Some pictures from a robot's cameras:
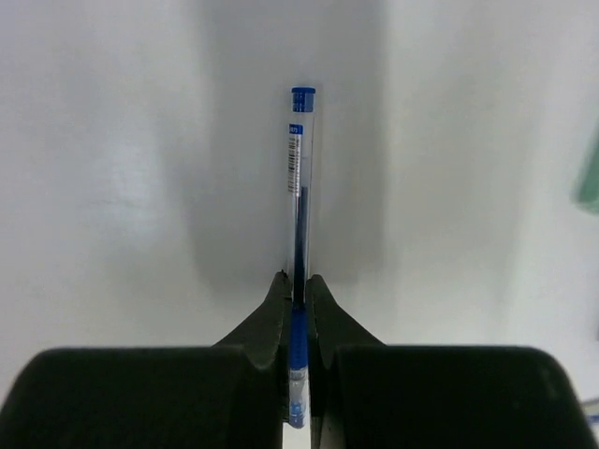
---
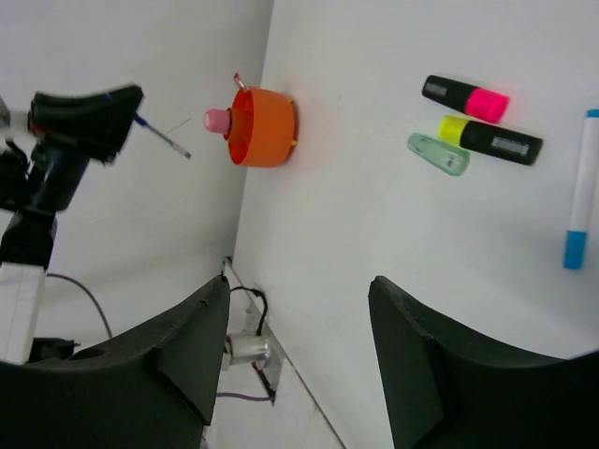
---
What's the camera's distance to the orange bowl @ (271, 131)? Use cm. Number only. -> 65.0
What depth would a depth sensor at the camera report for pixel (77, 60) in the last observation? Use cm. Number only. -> 75.8
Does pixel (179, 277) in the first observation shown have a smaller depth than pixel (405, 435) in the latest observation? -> no
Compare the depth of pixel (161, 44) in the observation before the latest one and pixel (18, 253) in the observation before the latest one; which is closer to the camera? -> pixel (161, 44) in the observation before the latest one
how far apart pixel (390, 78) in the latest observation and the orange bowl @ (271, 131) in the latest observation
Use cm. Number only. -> 24.4
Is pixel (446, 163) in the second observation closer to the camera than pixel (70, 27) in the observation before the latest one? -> no
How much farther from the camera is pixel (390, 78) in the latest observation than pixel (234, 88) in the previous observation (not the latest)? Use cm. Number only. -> 34.9
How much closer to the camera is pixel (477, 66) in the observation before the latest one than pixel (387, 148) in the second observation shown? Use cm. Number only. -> 35.3
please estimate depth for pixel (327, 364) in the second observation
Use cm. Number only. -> 59.3
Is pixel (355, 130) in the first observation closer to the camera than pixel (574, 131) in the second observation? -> yes
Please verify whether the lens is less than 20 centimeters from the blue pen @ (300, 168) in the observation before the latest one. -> yes
